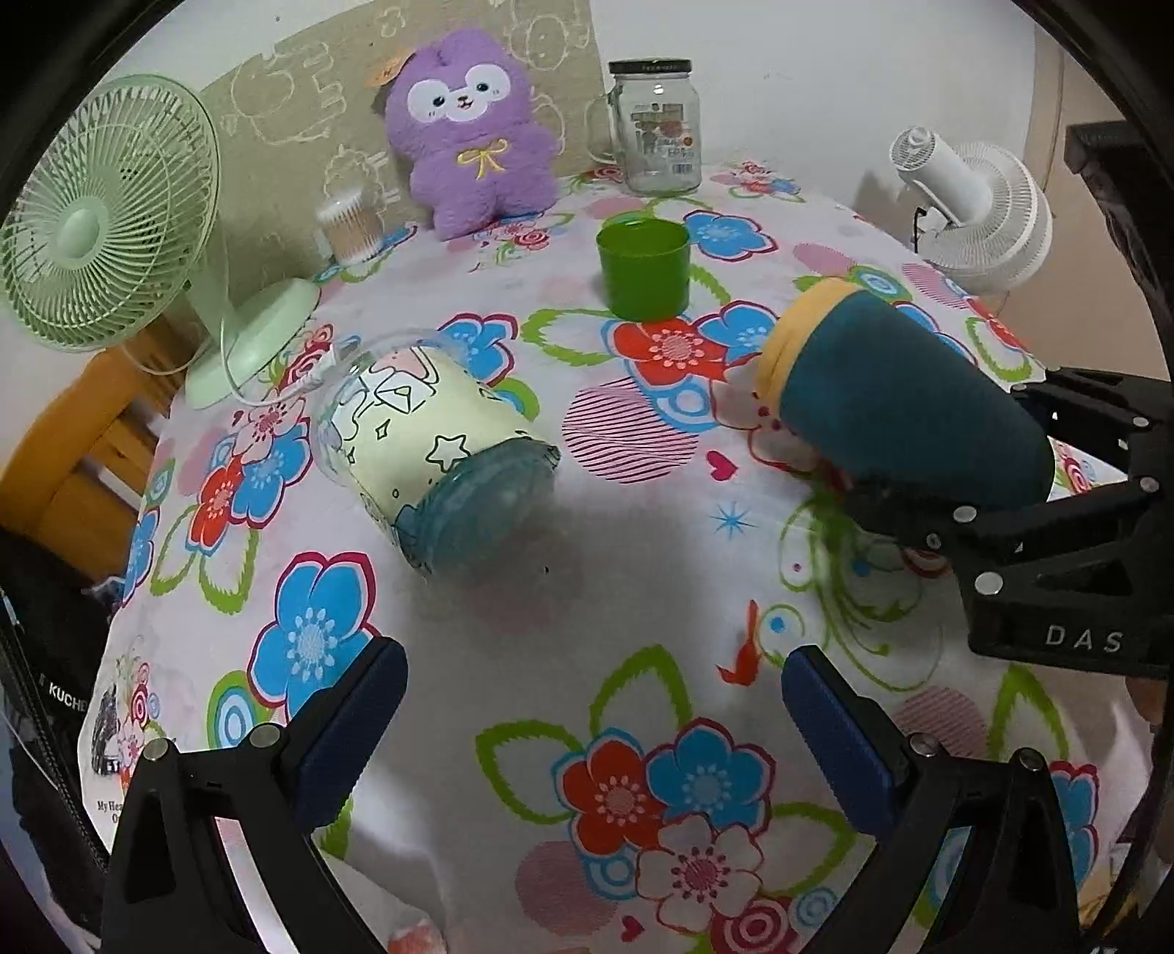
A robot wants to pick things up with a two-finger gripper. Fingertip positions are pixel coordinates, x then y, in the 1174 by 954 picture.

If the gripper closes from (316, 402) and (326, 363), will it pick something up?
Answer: Yes

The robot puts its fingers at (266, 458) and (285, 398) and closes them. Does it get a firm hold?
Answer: No

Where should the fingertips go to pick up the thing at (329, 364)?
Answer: [[302, 415], [373, 341]]

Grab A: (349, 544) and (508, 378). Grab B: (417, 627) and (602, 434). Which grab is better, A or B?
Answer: A

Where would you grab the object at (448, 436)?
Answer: [[349, 536], [509, 382]]

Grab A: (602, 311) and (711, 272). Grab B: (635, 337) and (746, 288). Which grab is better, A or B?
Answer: A

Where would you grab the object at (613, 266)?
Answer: [[584, 282], [708, 277]]

